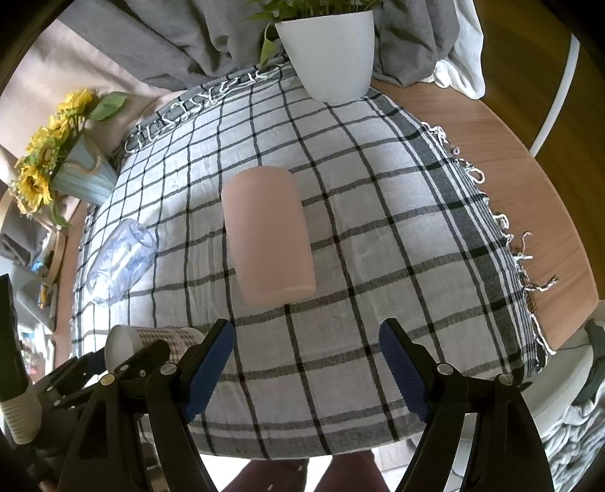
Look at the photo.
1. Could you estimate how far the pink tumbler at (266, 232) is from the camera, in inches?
Approximately 6.9in
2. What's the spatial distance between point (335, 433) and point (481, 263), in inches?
Approximately 8.0in
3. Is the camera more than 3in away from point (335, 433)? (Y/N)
Y
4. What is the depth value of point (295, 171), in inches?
Approximately 10.4in
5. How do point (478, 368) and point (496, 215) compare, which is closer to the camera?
Point (478, 368)
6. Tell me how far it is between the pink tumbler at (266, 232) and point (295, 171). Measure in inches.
Approximately 4.8in
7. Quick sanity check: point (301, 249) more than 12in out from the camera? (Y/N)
N
